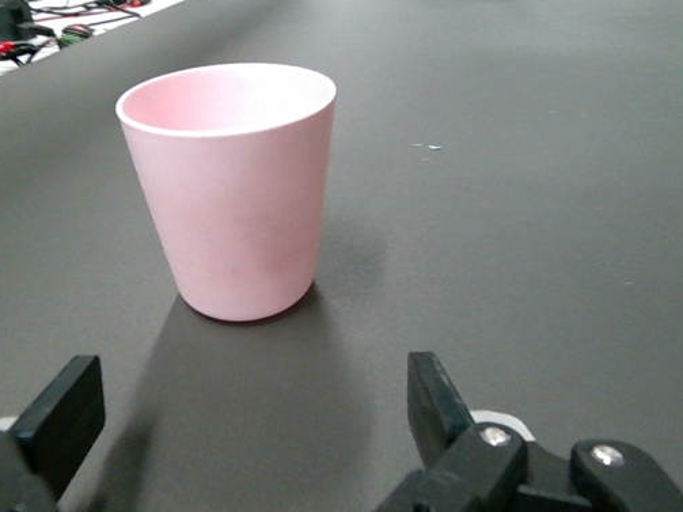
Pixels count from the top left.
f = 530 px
If the pink cup were knocked straight sideways toward the farther of the photo's left and right edges, which edge would it head for, left or right? right
If someone blew on the pink cup from the side facing the middle of the photo, which way would it drift in the image, right or left? left
